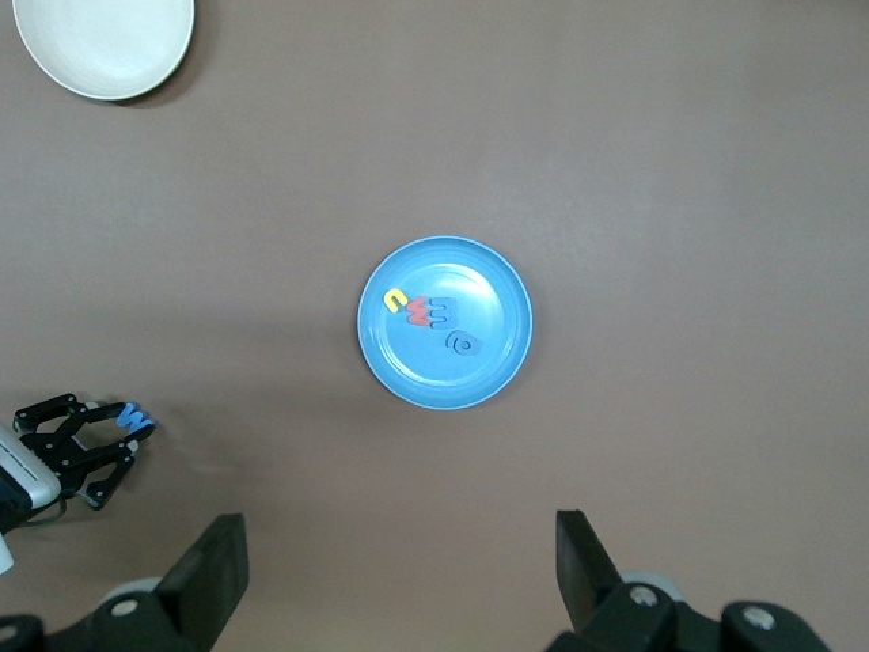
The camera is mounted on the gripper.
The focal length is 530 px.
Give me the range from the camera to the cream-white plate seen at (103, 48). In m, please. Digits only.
0.582

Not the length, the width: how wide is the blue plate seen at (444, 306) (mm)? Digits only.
196

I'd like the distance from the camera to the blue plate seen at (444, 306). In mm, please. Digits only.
610

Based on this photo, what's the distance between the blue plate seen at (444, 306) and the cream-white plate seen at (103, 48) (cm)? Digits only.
47.9

